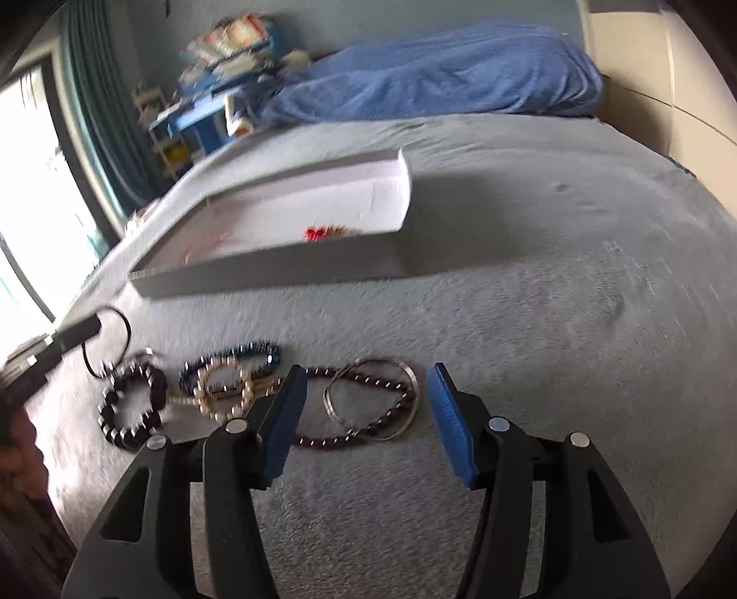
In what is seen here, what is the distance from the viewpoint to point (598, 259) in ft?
0.531

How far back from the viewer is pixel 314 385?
0.144 metres

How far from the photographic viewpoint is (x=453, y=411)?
0.084 meters

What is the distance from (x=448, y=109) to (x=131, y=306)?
0.922 metres

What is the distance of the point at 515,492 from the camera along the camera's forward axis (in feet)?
0.157

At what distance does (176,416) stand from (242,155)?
78.1 cm

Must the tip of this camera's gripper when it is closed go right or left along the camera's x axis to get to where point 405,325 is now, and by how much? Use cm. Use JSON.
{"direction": "right", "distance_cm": 2.2}

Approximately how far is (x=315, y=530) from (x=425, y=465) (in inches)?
2.15

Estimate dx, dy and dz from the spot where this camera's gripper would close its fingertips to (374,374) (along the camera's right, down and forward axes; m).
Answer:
(0.004, 0.000, 0.013)

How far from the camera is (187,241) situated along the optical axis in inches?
12.56

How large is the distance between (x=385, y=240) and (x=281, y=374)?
0.099 metres

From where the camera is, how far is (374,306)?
0.577 feet

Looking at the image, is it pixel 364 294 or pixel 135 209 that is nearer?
pixel 364 294

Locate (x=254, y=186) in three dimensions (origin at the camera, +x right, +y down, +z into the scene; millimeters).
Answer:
(-150, -156, 342)

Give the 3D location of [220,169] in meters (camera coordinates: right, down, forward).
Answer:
(-0.379, -0.350, 0.619)

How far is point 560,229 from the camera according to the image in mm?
194

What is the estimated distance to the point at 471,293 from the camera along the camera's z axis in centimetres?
16.7

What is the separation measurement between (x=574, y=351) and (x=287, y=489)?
6.24 inches

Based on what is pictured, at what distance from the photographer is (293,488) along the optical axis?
103 mm

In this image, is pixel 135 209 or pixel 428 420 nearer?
pixel 428 420

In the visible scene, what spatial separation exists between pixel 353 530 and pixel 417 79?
40.24 inches

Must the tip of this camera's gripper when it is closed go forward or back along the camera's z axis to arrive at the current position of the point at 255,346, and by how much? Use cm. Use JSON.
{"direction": "forward", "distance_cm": 3.9}

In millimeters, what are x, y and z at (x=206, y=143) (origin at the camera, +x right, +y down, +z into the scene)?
(-1098, -1102, 1517)

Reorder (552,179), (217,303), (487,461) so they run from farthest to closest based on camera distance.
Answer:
(552,179), (217,303), (487,461)

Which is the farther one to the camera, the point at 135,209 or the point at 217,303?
the point at 135,209

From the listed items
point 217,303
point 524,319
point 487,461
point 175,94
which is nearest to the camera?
point 487,461

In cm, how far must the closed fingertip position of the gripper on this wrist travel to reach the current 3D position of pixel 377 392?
1.0
